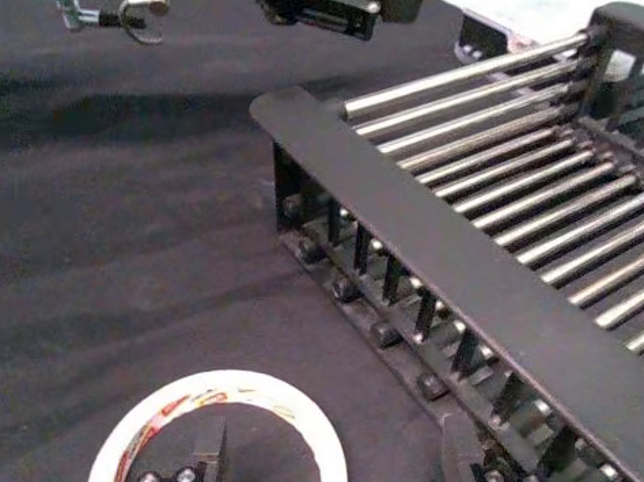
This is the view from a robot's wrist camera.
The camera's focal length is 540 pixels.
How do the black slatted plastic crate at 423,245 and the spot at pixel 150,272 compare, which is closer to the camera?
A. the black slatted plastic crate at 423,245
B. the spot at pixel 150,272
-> A. the black slatted plastic crate at 423,245
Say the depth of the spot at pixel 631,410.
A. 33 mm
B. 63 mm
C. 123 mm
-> C. 123 mm
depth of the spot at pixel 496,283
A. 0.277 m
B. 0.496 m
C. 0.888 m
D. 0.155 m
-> D. 0.155 m
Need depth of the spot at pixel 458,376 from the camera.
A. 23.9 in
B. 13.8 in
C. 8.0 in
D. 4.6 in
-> C. 8.0 in
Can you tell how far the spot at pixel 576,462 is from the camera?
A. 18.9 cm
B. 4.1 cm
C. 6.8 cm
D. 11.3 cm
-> A. 18.9 cm
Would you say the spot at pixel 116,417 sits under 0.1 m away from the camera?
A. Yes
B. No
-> B. No
